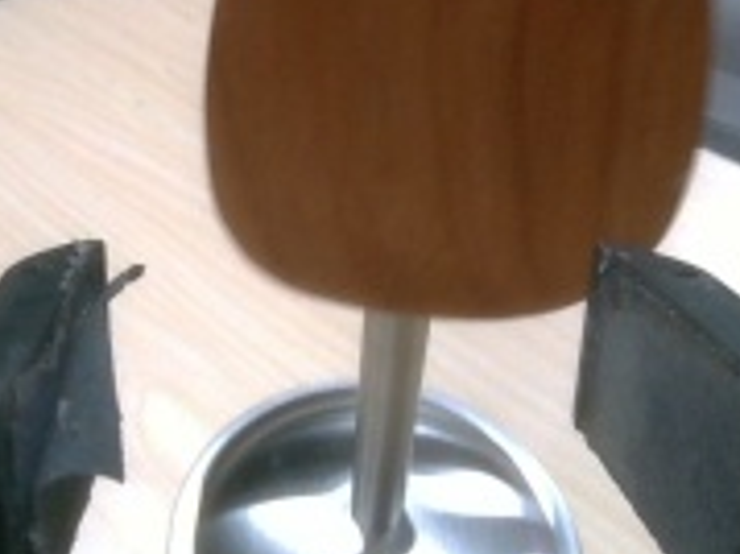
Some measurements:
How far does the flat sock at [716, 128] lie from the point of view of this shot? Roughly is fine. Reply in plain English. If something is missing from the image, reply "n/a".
n/a
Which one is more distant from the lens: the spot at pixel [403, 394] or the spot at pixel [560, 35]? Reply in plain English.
The spot at pixel [403, 394], it's more distant.
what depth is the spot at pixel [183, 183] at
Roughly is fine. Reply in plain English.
It's 0.48 metres away.
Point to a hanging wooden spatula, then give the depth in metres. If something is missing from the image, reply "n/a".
[460, 18], 0.14 metres
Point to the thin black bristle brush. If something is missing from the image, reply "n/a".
n/a
